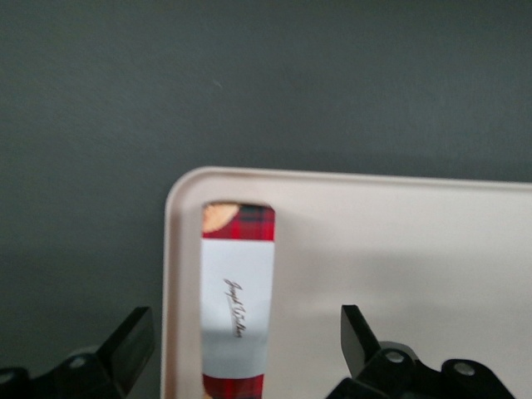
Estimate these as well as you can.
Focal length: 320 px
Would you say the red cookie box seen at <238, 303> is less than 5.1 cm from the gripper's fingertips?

Yes

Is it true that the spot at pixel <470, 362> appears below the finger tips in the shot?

Yes

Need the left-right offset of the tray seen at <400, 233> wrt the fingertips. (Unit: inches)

Right 4.6 in

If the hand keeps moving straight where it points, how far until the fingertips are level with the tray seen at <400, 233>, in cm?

About 9.6 cm

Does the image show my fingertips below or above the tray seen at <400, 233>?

Below

